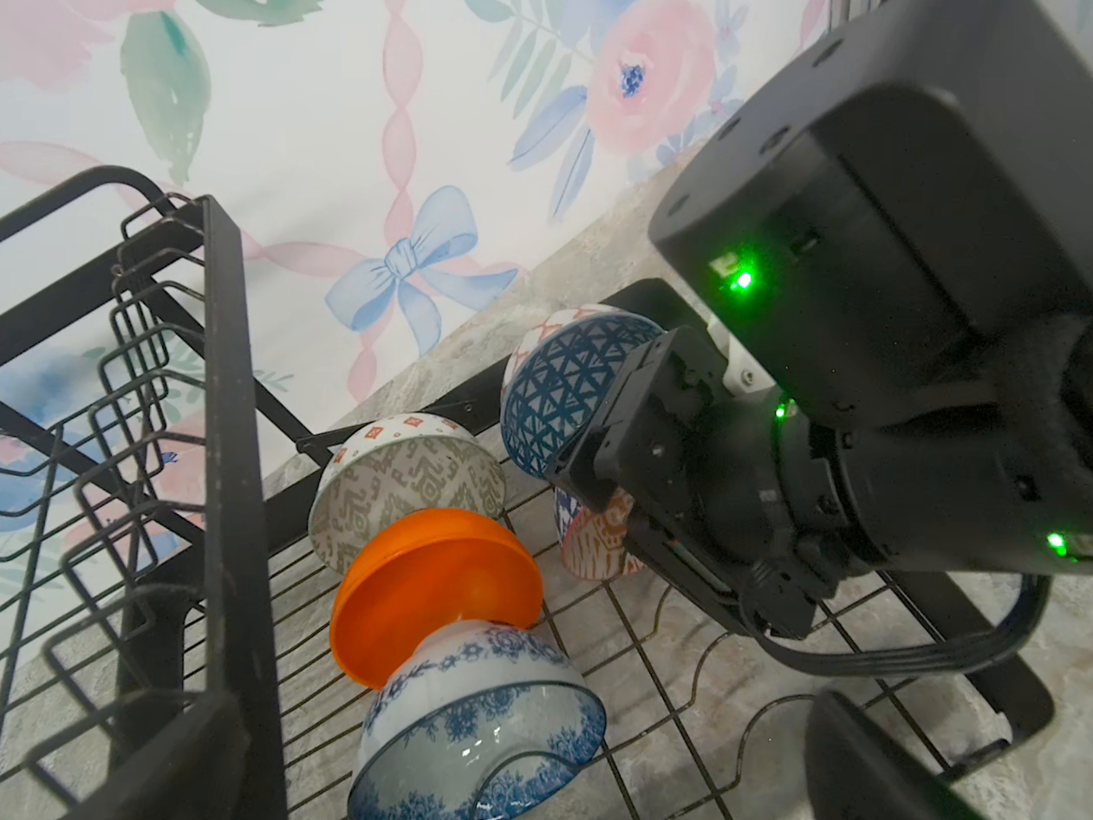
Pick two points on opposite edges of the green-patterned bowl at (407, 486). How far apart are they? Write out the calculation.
True size ≈ 10.5 cm
Edge pixels: (309, 515), (487, 451)
Size in pixels = √((487 − 309)² + (515 − 451)²) = 189 px
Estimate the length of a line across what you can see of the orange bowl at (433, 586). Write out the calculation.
True size ≈ 10.2 cm
Edge pixels: (328, 628), (524, 548)
Size in pixels = √((524 − 328)² + (628 − 548)²) = 212 px
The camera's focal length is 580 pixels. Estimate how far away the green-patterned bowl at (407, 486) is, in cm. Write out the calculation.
Depth = focal length × true size ÷ size in pixels = 580 × 10.5 ÷ 189 = 32.2 cm
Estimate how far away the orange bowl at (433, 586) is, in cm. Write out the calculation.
Depth = focal length × true size ÷ size in pixels = 580 × 10.2 ÷ 212 = 27.9 cm
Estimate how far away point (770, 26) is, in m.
0.567
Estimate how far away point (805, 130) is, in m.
0.096
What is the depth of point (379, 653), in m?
0.293
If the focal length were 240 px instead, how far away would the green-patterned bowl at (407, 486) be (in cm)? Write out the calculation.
Depth = focal length × true size ÷ size in pixels = 240 × 10.5 ÷ 189 = 13.3 cm
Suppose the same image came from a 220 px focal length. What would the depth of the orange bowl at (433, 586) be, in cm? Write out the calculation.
Depth = focal length × true size ÷ size in pixels = 220 × 10.2 ÷ 212 = 10.6 cm
